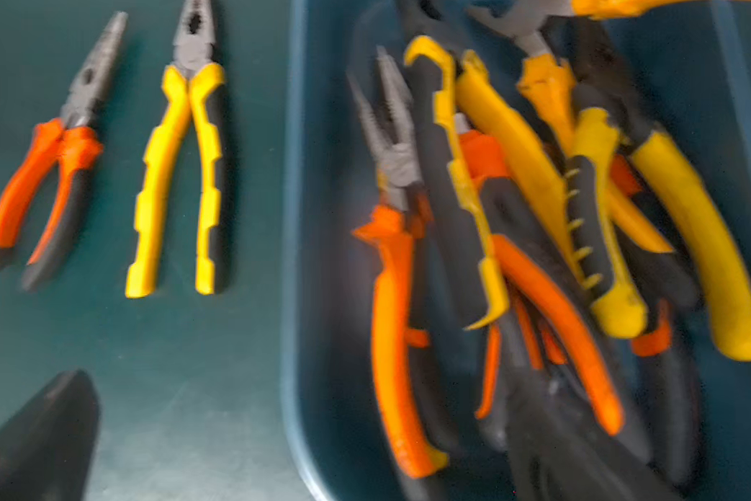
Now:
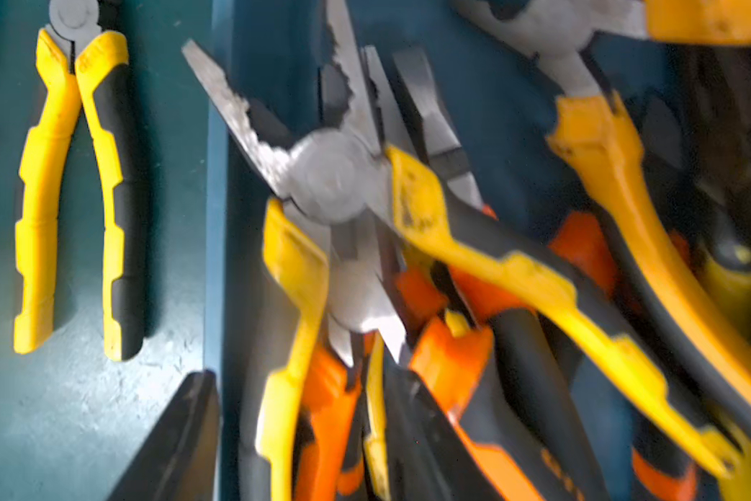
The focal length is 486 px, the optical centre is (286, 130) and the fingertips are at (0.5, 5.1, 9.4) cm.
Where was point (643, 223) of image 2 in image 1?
[569, 127]
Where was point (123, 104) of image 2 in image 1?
[222, 108]
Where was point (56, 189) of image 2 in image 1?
[169, 171]
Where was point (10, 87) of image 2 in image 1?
[138, 112]
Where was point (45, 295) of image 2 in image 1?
[154, 251]
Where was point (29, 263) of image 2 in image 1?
[146, 222]
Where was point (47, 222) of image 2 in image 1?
[161, 193]
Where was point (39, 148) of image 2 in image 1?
[161, 140]
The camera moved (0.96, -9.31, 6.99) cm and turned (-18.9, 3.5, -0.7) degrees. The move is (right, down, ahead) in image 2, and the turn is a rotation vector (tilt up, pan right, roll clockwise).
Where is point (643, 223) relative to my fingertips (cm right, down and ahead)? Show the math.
Match in image 1: (569, 127)
Lens distortion: small
Without the rotation = (569, 127) rotated by (18.9, -3.5, 0.7) degrees = (546, -33)
Shift in y = -33 − 223 = -256 px
Pixels from centre = -33 − 130 = -163 px
Depth = (focal length × move down − pixels from centre × move ahead) / shift = (486 × (-9.31) − (-163) × 6.99) / (-256) = (-4524.66 − (-1139.37)) / (-256) = -3385.29 / (-256) = 13.2 cm
Right of the camera = (x − centre x) × depth / focal length = (643 − 286) × 13.2 / 486 = 9.7 cm
Down from the camera = (y − centre y) × depth / focal length = (223 − 130) × 13.2 / 486 = 2.5 cm
Offset = (right, down, depth) − fingertips = (9.7, 2.5, 13.2) − (0.5, 5.1, 9.4) = (9.2, -2.6, 3.8) cm
Would closing now pinch that exact spot? no
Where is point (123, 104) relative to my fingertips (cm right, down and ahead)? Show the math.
Match in image 1: (222, 108)
Lens distortion: small
Without the rotation = (222, 108) rotated by (18.9, -3.5, 0.7) degrees = (187, -64)
Shift in y = -64 − 104 = -168 px
Pixels from centre = -64 − 130 = -194 px
Depth = (focal length × move down − pixels from centre × move ahead) / shift = (486 × (-9.31) − (-194) × 6.99) / (-168) = (-4524.66 − (-1356.06)) / (-168) = -3168.6 / (-168) = 18.9 cm
Right of the camera = (x − centre x) × depth / focal length = (123 − 286) × 18.9 / 486 = -6.3 cm
Down from the camera = (y − centre y) × depth / focal length = (104 − 130) × 18.9 / 486 = -1.0 cm
Offset = (right, down, depth) − fingertips = (-6.3, -1.0, 18.9) − (0.5, 5.1, 9.4) = (-6.8, -6.1, 9.5) cm
Would closing now pinch that exact spot? no
